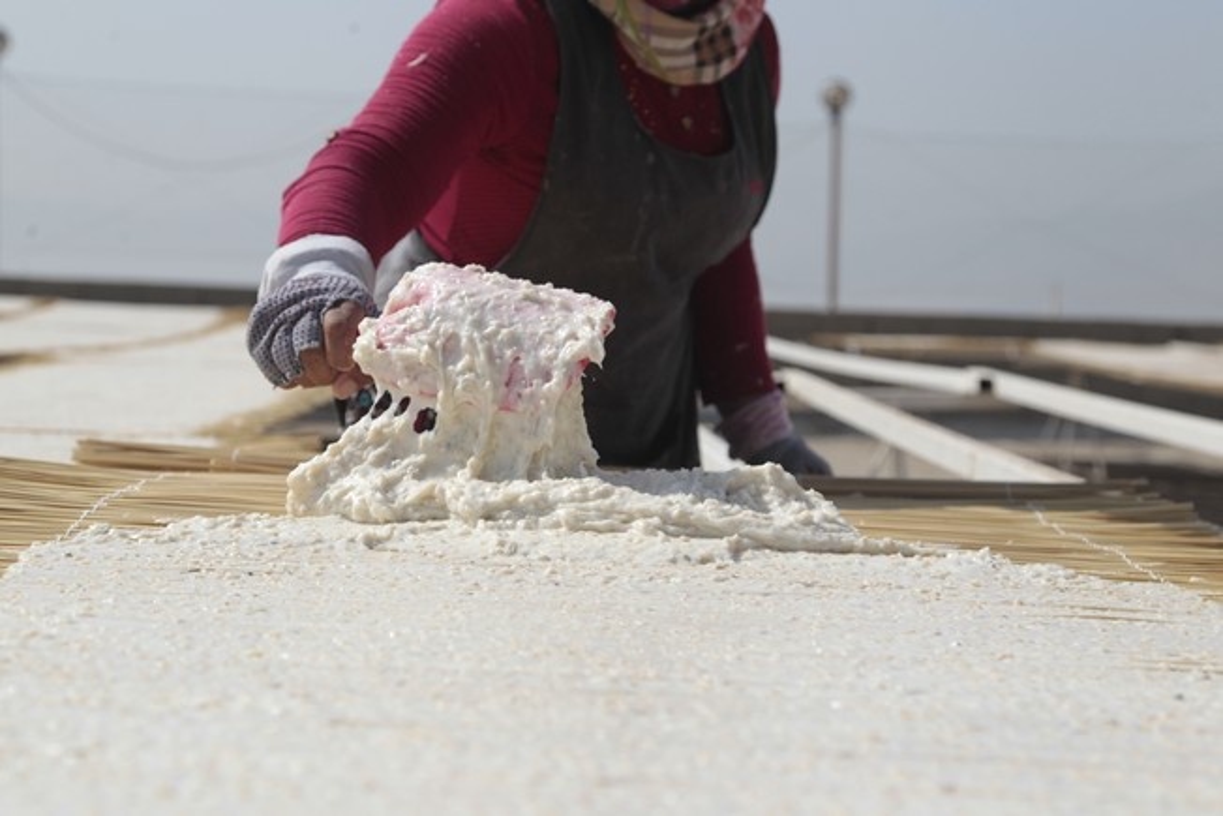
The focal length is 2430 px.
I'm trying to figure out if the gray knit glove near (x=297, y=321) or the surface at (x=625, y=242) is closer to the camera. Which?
The gray knit glove near (x=297, y=321)

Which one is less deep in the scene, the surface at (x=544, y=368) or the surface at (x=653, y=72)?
The surface at (x=544, y=368)

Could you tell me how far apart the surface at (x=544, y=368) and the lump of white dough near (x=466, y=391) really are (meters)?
Approximately 0.07m

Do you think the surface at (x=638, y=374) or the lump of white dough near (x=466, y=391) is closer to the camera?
The lump of white dough near (x=466, y=391)

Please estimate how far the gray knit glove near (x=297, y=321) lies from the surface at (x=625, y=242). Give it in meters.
Approximately 0.69m

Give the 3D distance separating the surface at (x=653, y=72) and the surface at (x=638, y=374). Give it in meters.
Approximately 0.37m

